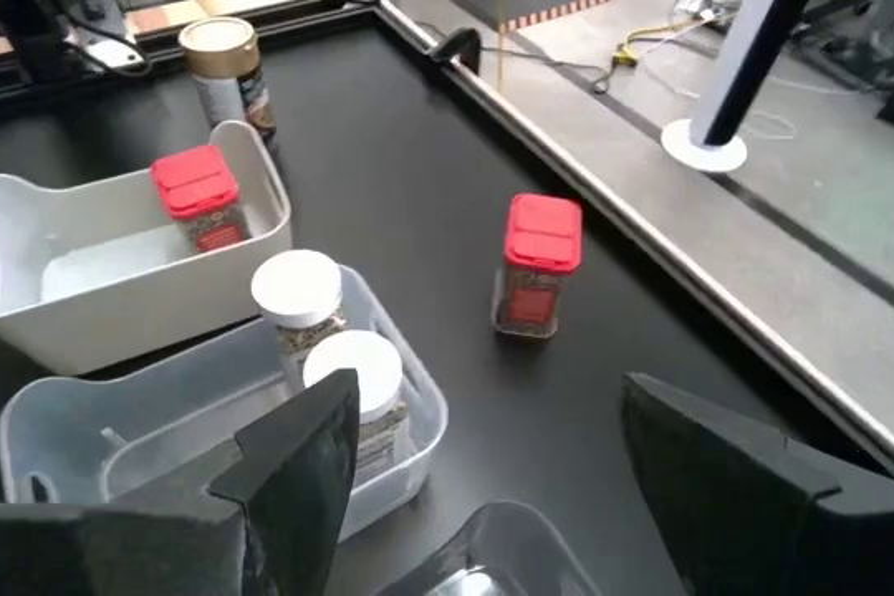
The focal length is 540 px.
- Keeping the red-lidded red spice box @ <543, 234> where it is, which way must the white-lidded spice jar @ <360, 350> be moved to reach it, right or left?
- Right.
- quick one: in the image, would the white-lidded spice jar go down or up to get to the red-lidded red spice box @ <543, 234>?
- Up.
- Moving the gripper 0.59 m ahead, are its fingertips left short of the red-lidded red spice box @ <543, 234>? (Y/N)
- N.
